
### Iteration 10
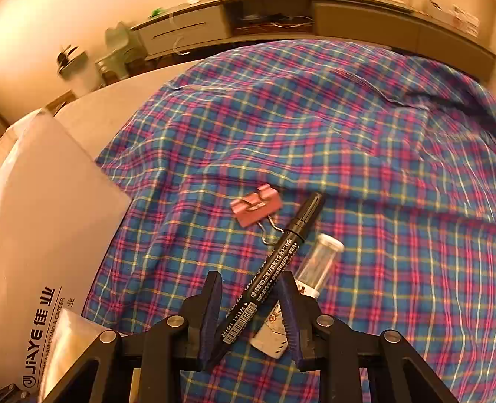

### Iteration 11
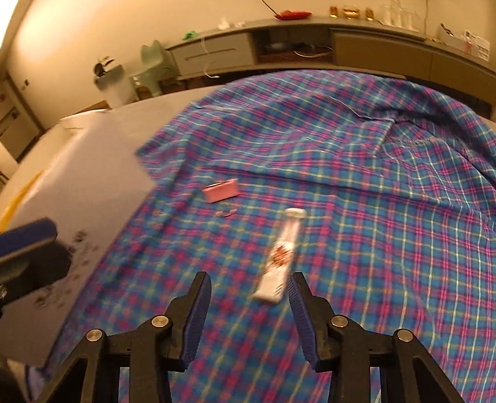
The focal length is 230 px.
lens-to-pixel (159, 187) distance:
0.250 m
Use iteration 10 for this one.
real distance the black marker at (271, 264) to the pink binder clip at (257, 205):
0.045 m
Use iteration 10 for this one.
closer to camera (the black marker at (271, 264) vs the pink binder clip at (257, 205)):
the black marker
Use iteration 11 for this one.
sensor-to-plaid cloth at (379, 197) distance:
0.186 m
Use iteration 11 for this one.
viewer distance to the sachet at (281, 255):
0.171 m
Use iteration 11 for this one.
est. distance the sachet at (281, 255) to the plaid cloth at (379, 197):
0.107 m
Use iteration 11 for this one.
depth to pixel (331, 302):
0.144 m
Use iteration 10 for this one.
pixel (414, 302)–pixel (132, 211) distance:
0.217 m
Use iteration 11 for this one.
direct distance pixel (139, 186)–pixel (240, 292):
0.174 m
